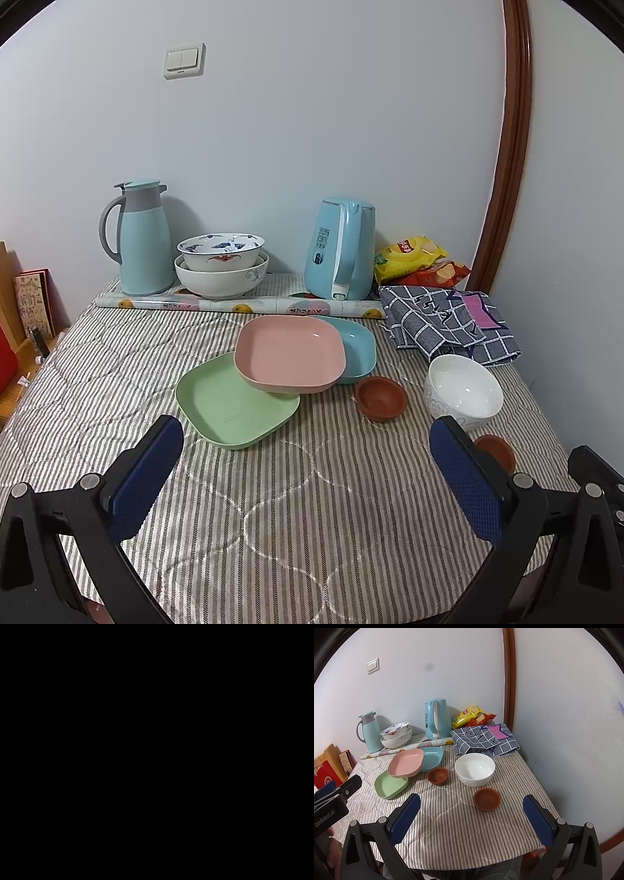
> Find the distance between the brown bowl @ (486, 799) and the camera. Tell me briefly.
In this image, the depth of the brown bowl @ (486, 799) is roughly 313 mm.
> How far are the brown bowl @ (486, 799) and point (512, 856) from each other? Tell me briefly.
The actual distance between the brown bowl @ (486, 799) and point (512, 856) is close to 173 mm.
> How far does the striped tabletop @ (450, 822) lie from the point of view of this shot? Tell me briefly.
The distance from the camera to the striped tabletop @ (450, 822) is 272 mm.
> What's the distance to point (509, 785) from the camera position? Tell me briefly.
Along the camera's viewing axis, point (509, 785) is 361 mm out.
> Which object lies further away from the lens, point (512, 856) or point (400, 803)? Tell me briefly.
Checking point (512, 856) against point (400, 803), the farther from the camera turns out to be point (400, 803).
